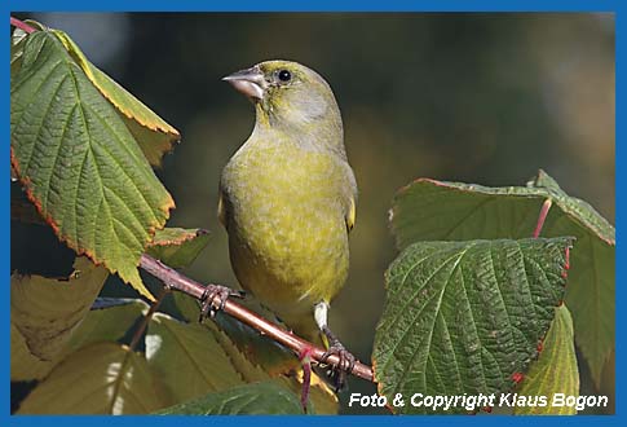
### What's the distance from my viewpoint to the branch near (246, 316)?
691 mm.

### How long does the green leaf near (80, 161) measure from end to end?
117 mm.

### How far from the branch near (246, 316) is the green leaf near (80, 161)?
102 mm.

